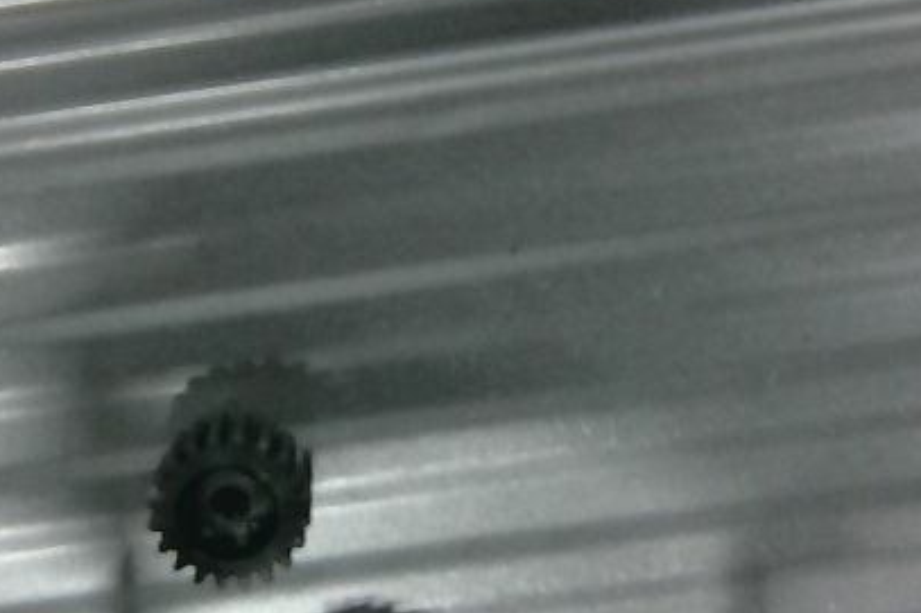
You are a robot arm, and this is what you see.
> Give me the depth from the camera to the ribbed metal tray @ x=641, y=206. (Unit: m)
0.142
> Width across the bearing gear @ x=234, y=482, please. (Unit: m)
0.020
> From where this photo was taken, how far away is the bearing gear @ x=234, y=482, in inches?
5.4
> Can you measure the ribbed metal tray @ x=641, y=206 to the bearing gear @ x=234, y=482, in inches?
2.6
